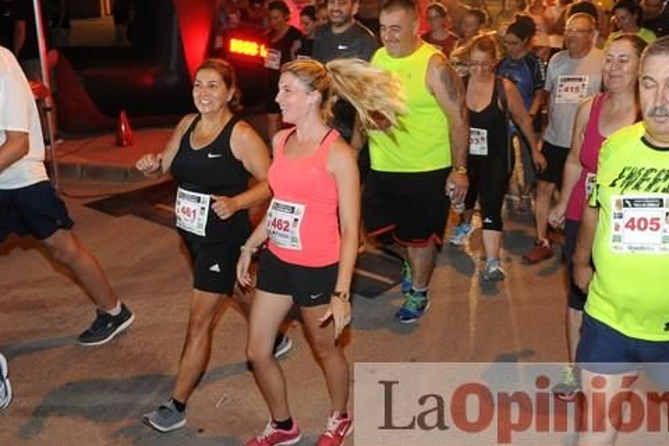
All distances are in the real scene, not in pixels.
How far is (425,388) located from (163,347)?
5.61 ft

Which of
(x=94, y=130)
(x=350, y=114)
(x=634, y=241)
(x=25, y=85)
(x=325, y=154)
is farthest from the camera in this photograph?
(x=94, y=130)

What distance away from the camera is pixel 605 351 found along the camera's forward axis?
10.7ft

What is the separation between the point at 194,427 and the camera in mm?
4487

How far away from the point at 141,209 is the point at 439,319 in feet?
12.0

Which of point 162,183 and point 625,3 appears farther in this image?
point 162,183

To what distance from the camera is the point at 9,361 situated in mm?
5200

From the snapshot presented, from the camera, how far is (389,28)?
522cm

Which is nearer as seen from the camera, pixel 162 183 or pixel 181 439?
pixel 181 439

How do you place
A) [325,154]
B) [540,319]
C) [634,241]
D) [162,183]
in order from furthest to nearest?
[162,183], [540,319], [325,154], [634,241]

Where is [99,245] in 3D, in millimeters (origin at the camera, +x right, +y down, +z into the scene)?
(-2025, 199, 7231)

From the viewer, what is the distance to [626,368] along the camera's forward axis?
128 inches

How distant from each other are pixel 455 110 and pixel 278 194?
72.8 inches

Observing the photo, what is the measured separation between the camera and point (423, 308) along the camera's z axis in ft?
19.1

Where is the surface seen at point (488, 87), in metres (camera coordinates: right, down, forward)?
(1.15, -1.01, 6.26)

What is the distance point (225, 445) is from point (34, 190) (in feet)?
6.26

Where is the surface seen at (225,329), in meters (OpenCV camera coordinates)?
(-0.73, 0.72, 5.63)

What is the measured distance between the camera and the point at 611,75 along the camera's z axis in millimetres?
4382

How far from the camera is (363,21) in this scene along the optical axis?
1529cm

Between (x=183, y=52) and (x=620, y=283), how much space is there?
890 centimetres

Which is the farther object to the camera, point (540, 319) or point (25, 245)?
point (25, 245)

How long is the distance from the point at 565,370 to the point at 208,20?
7.89 m

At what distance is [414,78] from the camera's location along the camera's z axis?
17.3 feet
